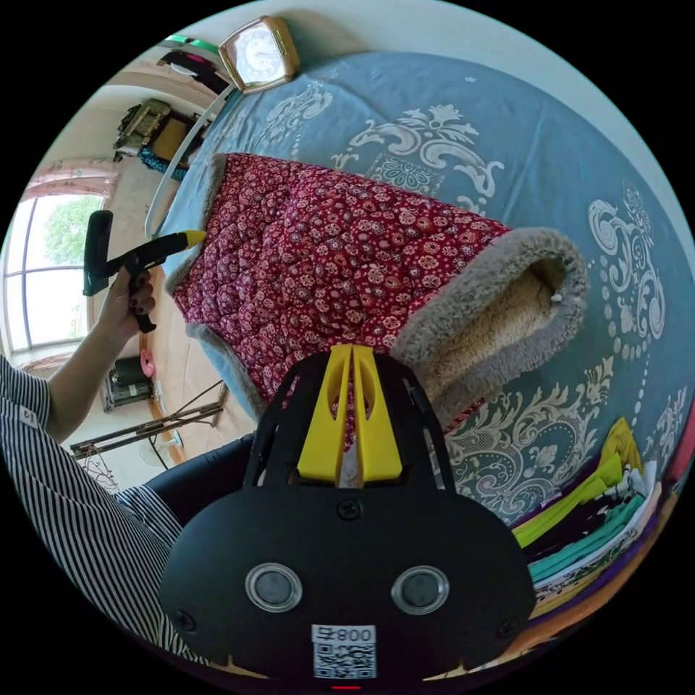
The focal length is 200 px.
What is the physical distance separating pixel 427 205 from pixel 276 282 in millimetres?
189

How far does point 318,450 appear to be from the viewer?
65 mm

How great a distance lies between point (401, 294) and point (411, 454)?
15.0 cm

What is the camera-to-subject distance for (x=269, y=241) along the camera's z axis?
23.4 cm

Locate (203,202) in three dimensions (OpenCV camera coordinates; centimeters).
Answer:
(-26.6, -27.7, 25.1)

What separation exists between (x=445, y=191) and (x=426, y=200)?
7.3cm

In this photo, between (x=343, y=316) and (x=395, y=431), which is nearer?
(x=395, y=431)

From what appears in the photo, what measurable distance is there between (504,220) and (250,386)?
15.26 inches

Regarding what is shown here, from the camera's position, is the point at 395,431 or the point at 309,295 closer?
the point at 395,431

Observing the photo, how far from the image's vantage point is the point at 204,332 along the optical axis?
0.289 m

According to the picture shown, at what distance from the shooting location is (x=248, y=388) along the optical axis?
0.845ft

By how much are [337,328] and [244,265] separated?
6.83 inches

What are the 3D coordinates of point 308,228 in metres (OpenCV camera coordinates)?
(-0.046, -0.143, 0.204)

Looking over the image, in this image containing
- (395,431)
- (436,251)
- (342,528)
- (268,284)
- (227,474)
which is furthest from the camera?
(227,474)

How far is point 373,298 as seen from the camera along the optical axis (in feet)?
0.623

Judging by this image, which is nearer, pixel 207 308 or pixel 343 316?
pixel 343 316

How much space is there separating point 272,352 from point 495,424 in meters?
0.291

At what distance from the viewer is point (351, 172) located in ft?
0.752

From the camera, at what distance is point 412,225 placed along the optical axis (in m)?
0.164

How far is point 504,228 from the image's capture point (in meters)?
0.123

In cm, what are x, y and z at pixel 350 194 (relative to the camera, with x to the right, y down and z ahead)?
(0.1, -17.5, 18.3)

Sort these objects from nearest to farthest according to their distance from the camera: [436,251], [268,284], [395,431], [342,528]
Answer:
[342,528] → [395,431] → [436,251] → [268,284]

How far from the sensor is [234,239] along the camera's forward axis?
0.255 metres
